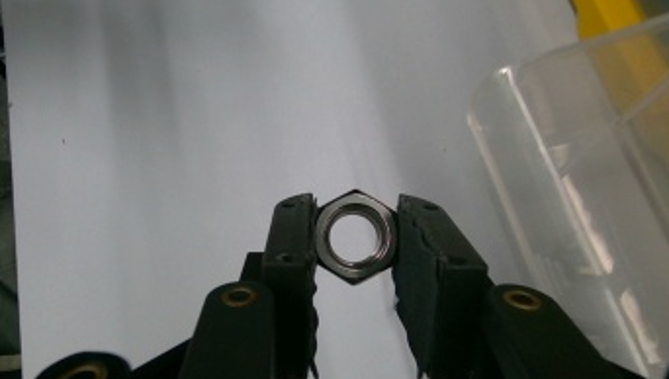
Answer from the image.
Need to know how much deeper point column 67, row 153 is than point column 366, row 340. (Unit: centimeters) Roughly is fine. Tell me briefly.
I'd say 5 cm.
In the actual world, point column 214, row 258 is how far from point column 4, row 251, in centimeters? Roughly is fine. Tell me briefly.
Just about 21 cm.
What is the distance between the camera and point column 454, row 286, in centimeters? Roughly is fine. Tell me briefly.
That's 7 cm.
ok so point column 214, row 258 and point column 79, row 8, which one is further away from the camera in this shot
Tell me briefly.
That would be point column 79, row 8.
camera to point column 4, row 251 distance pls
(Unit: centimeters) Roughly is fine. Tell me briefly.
I'd say 32 cm.
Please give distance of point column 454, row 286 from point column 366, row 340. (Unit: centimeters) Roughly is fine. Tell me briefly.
approx 14 cm
